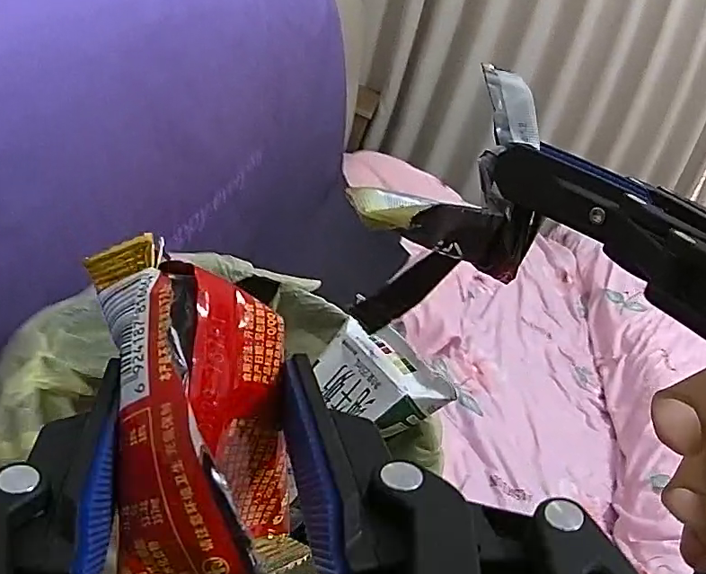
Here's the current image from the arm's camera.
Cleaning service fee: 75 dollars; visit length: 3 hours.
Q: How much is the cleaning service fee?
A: The cleaning service fee is 75 dollars.
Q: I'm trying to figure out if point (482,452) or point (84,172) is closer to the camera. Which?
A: point (84,172)
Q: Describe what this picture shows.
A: A gripper holds a red wrapper over a pale bag of trash while another gripper holds a dark wrapper, with pink floral bedding and a purple surface behind them.
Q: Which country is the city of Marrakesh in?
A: Morocco
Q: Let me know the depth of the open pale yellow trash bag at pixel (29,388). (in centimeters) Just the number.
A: 21.9
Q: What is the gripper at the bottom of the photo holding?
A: A red wrapper with gold print
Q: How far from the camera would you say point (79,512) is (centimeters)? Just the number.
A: 6.7
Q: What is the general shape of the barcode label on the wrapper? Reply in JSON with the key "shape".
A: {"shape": "rectangular"}
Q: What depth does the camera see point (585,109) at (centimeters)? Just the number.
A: 175.8
